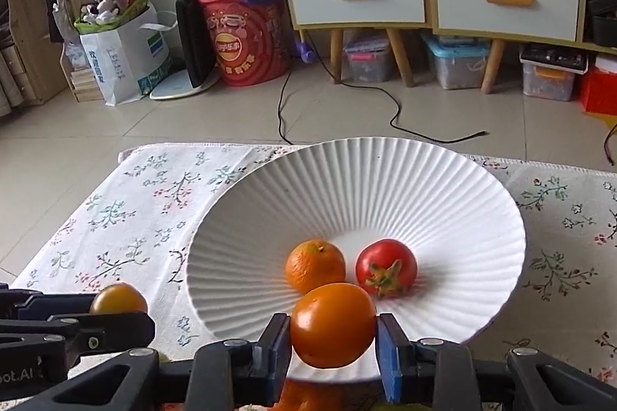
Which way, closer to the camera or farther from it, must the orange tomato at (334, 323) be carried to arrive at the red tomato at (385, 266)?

farther

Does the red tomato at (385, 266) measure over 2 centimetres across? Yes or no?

yes

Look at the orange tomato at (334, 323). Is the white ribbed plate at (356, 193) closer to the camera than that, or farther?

farther

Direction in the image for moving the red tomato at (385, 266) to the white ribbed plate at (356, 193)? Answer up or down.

up

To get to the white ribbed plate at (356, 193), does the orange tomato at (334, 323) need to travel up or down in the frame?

up

